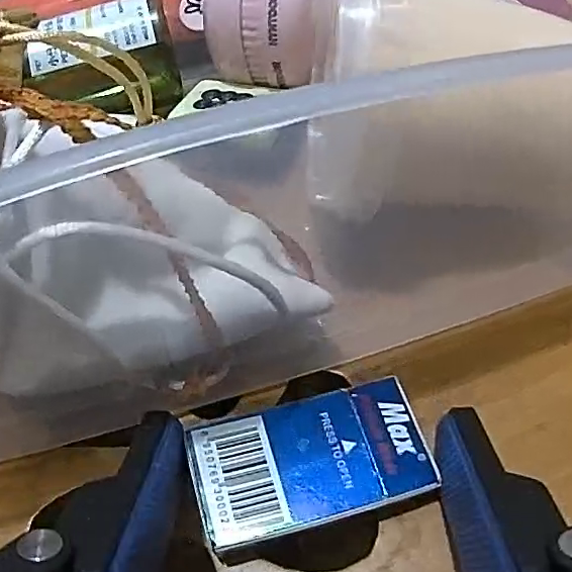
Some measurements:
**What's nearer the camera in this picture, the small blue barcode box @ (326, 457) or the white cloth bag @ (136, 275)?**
white cloth bag

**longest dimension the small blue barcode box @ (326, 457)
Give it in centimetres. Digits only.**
4.6

